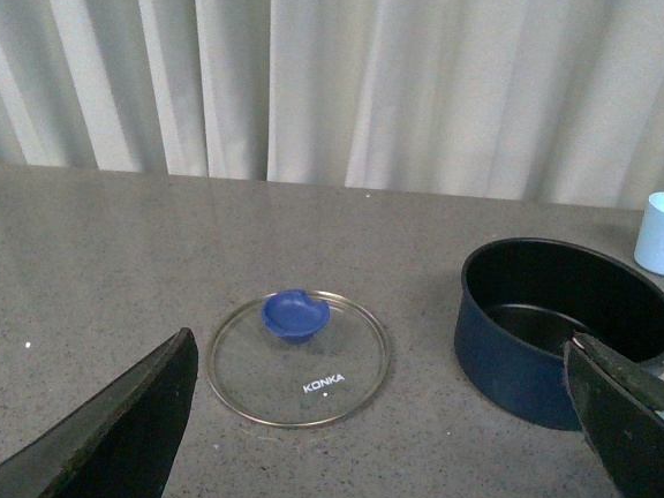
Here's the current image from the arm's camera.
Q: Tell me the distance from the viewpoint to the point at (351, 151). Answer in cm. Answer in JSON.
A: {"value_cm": 71.5}
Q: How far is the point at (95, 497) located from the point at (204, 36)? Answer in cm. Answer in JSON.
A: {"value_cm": 67.4}
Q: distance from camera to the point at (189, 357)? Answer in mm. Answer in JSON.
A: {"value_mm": 96}
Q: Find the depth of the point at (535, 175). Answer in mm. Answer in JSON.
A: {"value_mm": 719}
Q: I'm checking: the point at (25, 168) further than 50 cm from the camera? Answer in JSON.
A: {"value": true}
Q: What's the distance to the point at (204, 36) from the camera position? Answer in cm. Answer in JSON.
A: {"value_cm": 63.6}
